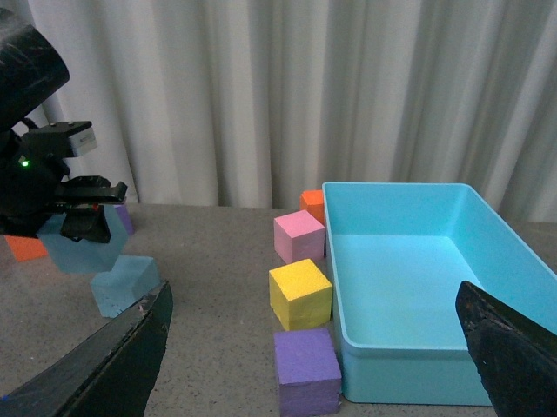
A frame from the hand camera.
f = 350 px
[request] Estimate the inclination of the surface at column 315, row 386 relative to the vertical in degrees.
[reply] 2°
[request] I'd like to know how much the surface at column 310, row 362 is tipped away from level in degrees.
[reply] 2°
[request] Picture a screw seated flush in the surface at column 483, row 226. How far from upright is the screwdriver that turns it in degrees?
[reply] 86°
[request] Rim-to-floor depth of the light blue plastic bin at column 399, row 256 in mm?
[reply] 98 millimetres
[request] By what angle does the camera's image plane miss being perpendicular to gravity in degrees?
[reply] 61°
